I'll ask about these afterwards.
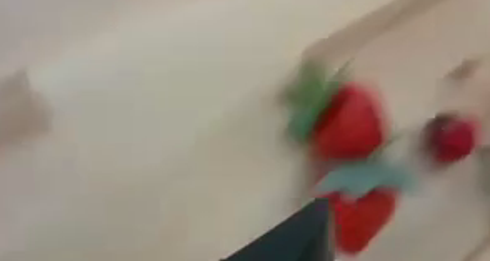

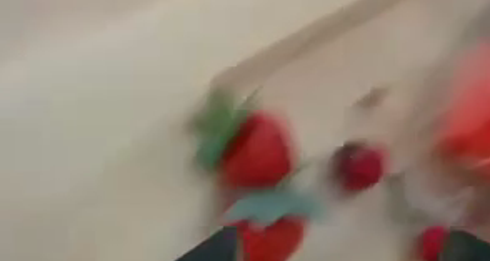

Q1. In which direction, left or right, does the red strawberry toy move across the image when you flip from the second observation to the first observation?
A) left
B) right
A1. B

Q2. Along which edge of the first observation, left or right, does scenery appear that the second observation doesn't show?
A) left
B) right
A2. A

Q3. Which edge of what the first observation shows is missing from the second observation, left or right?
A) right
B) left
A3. B

